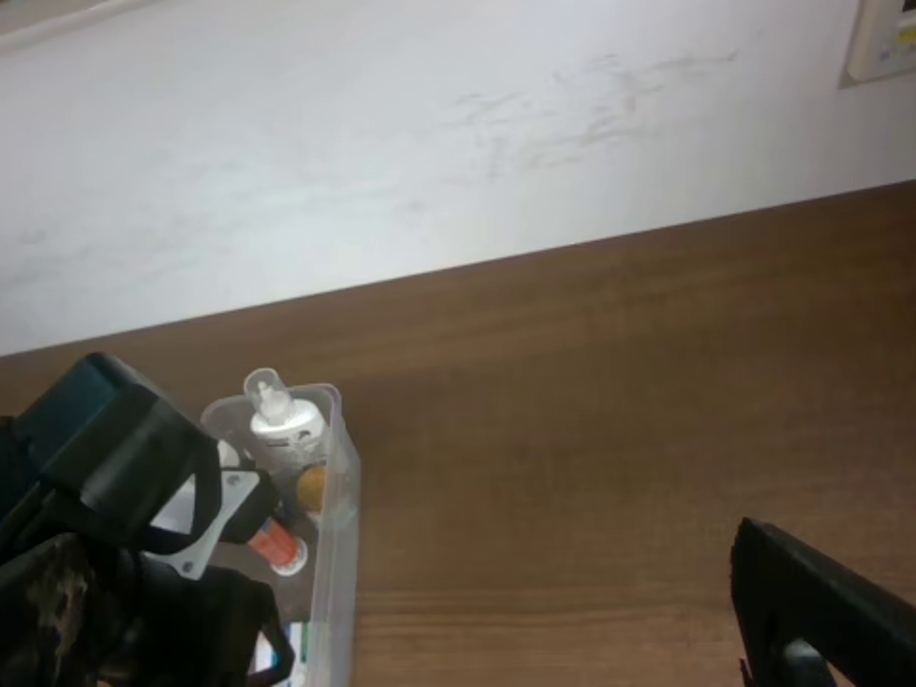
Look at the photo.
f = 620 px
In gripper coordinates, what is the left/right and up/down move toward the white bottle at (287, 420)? Left 8.6 cm, then down 20.8 cm
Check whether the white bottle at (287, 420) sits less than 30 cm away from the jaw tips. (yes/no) No
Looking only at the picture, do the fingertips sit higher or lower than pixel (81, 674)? Higher
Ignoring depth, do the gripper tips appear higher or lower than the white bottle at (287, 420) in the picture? Lower
